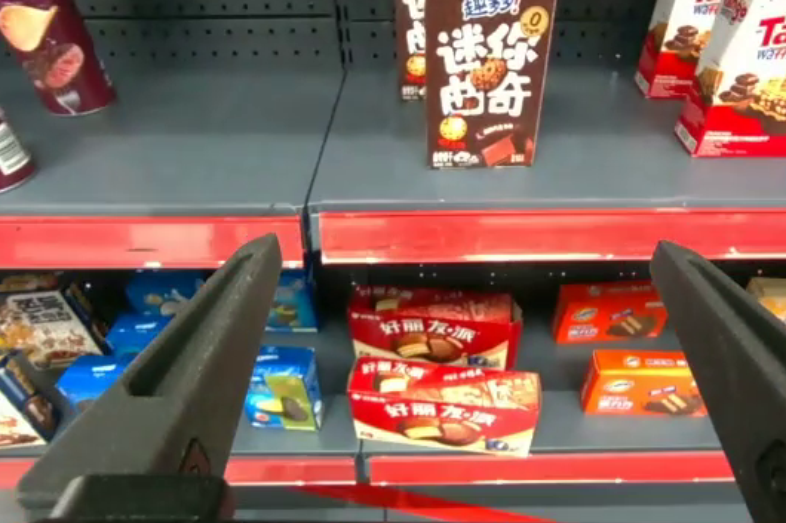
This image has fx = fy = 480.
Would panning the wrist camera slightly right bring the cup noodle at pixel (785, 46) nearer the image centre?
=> yes
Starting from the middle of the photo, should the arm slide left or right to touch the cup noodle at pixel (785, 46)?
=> right
